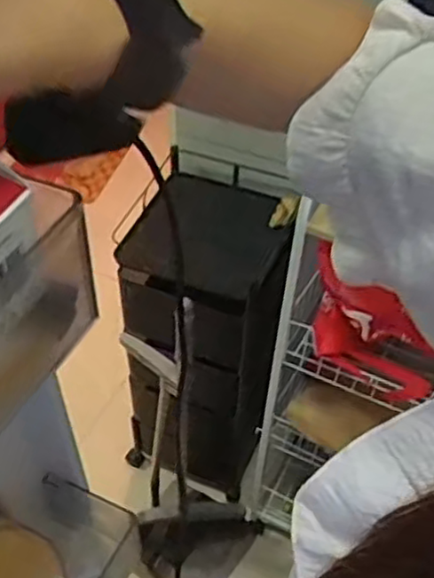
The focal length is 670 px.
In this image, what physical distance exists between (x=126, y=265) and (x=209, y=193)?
0.658ft

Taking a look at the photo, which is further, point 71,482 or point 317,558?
point 71,482

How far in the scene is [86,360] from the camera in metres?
1.576

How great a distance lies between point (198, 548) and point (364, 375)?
66.2 cm

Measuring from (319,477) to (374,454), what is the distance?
2.9cm

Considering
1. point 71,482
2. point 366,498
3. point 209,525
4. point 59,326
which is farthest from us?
point 209,525

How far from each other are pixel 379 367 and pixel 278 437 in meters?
0.298

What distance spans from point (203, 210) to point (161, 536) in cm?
70.0

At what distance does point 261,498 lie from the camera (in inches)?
58.08

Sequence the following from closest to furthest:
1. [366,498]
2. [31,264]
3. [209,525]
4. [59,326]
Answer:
[366,498] < [31,264] < [59,326] < [209,525]

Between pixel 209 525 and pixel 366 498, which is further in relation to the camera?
pixel 209 525

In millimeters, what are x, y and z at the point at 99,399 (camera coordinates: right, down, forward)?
(-283, 267, 1590)

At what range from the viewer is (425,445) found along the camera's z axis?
0.269m

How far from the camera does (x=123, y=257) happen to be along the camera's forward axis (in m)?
1.083

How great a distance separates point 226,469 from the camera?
4.677 ft

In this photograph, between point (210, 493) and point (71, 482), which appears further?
point (210, 493)

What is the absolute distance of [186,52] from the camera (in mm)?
314

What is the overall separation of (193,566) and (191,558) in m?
0.016

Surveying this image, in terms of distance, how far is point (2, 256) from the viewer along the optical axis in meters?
0.295

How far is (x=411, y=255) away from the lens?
0.347 metres

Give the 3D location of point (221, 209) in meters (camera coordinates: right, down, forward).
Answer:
(0.004, -0.132, 1.193)

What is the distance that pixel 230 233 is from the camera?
1.213 meters

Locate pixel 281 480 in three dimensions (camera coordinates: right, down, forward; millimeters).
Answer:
(133, 394, 1364)
